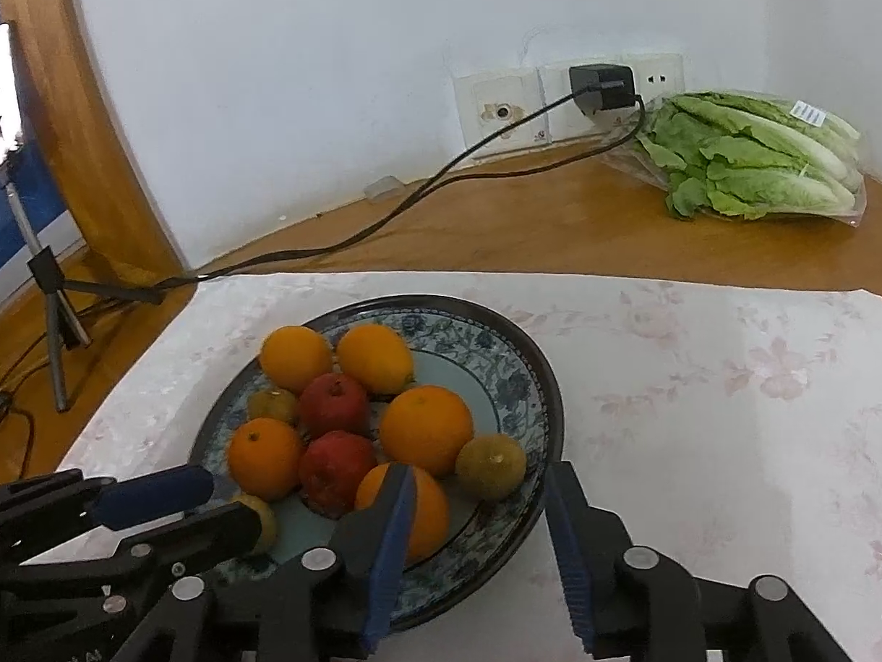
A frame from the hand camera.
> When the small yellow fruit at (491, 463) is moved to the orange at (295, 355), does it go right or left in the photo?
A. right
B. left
B.
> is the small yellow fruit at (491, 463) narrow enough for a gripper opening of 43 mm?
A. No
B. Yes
B.
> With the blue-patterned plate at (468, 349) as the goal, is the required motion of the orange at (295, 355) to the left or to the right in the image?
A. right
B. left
A.
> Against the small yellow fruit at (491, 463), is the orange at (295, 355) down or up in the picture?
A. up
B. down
A.
